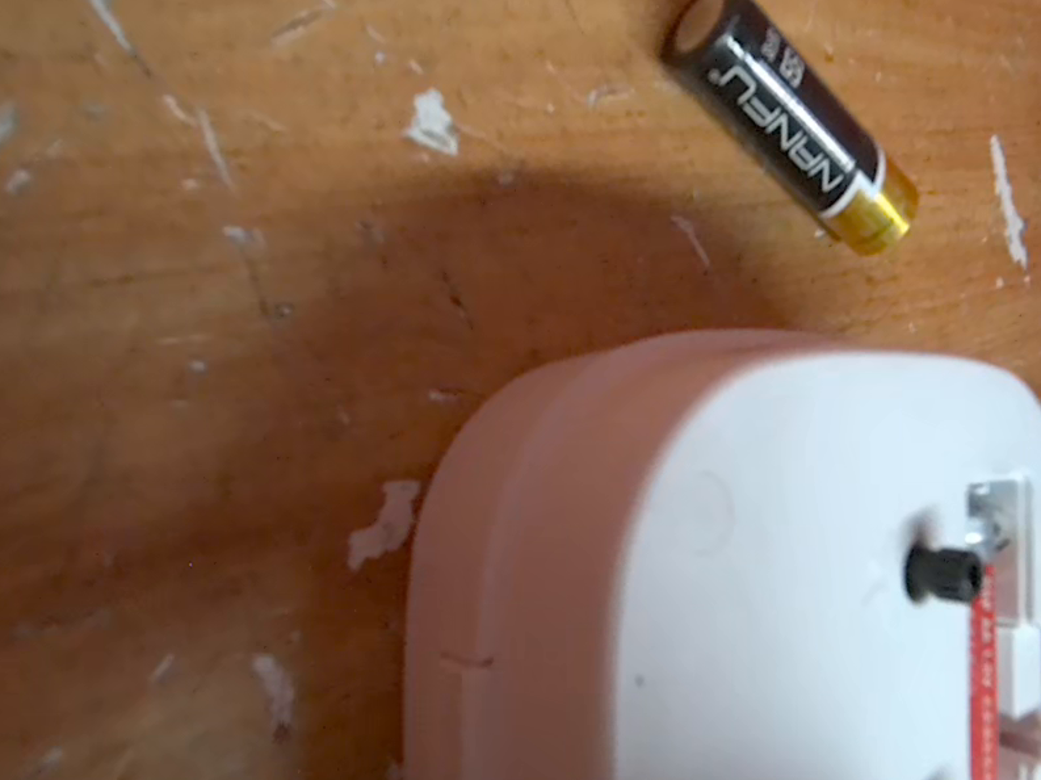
Guess the length of the black-and-gold AA battery at (726,49). Report lengths in cm.

The estimated length of the black-and-gold AA battery at (726,49) is 5.0 cm.

